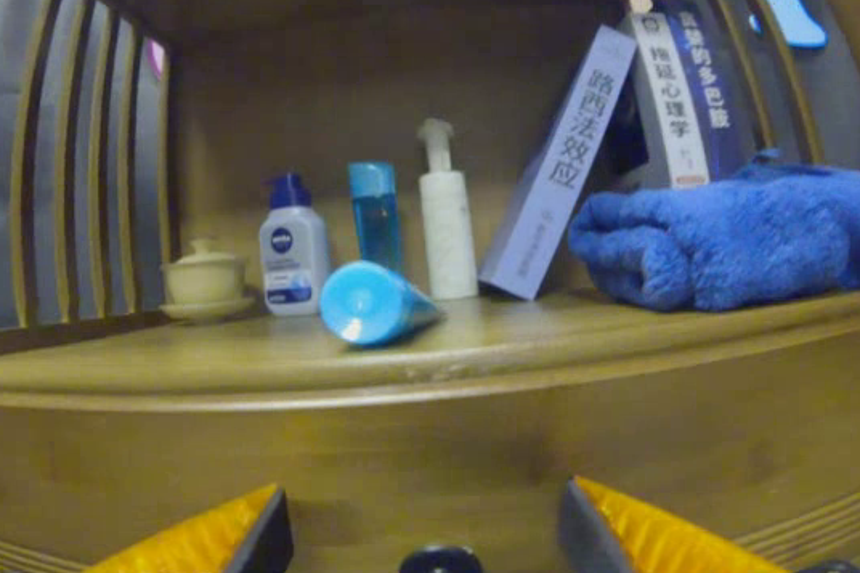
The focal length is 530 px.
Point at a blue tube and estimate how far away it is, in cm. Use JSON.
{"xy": [374, 304], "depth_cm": 19.2}
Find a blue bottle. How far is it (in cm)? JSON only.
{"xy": [374, 188], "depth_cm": 45.4}
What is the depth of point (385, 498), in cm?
15.4
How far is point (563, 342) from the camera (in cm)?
16.8
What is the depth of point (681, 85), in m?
0.349
